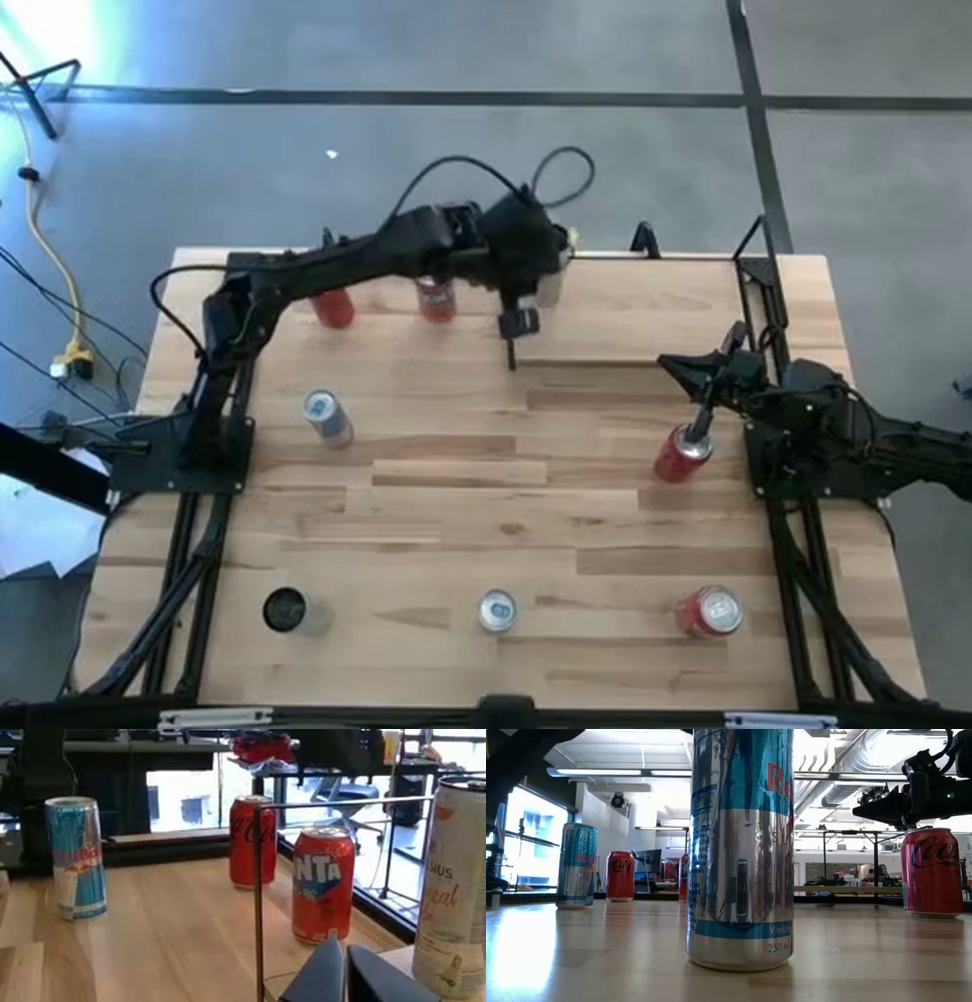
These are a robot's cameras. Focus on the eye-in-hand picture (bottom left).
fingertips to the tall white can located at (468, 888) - 0.22 meters
